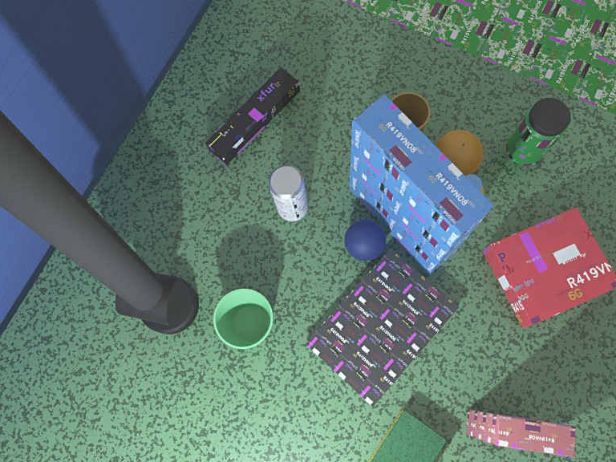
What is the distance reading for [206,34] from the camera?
111.3 cm

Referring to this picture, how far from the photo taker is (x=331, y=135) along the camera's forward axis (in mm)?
1049

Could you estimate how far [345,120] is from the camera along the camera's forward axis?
1.054m

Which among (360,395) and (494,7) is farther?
(494,7)

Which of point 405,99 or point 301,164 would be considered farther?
point 301,164

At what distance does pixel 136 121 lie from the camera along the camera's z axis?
3.528 feet

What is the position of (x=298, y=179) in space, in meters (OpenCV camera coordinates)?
(-0.014, -0.077, 0.890)

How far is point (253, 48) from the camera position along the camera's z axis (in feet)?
3.609

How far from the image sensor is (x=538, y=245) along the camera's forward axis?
929 millimetres

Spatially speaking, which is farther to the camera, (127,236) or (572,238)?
(127,236)

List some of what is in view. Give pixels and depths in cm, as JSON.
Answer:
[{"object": "box", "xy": [550, 267], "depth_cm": 92.0}, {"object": "cup", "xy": [243, 318], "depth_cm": 97.2}, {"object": "book", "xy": [382, 326], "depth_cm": 93.8}]

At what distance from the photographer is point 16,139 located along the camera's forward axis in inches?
17.58

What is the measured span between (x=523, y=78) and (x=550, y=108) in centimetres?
18.4

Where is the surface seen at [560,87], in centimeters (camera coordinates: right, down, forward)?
(74.2, -42.3, 177.3)

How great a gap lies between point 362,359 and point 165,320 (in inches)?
11.93

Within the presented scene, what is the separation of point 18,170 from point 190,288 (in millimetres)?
523

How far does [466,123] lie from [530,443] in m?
0.540

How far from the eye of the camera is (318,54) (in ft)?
3.575
